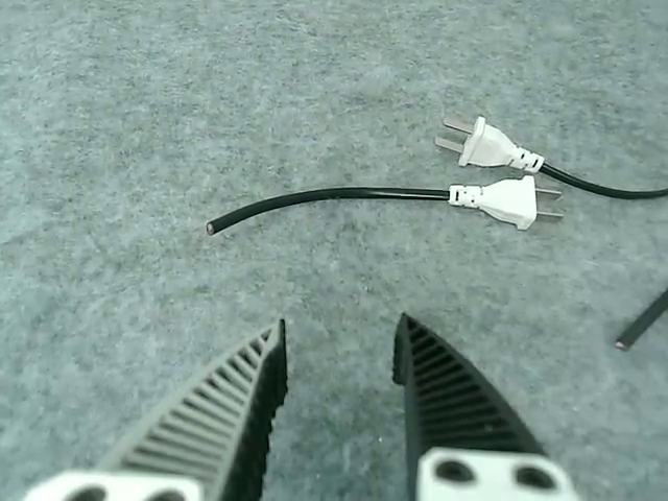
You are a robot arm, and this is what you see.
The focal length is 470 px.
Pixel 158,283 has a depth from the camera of 8 inches.
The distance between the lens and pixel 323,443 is 7 inches.
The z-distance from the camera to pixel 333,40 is 12 inches.
